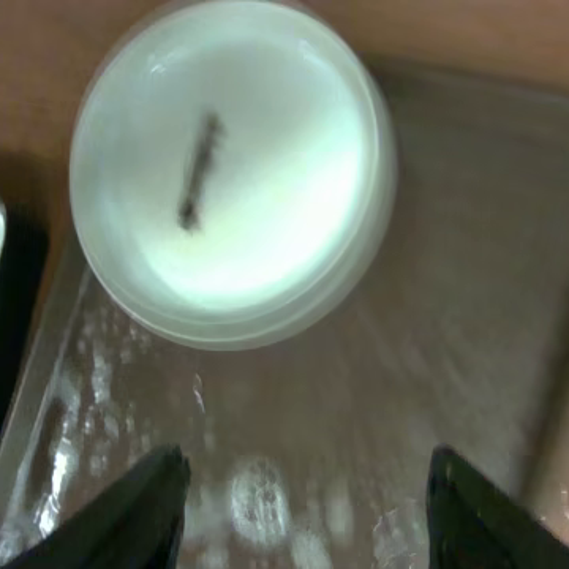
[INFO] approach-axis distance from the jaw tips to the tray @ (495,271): 6.9 inches.
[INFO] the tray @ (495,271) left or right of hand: Right.
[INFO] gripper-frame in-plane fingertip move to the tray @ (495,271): Right 4.0 inches; down 1.4 inches.
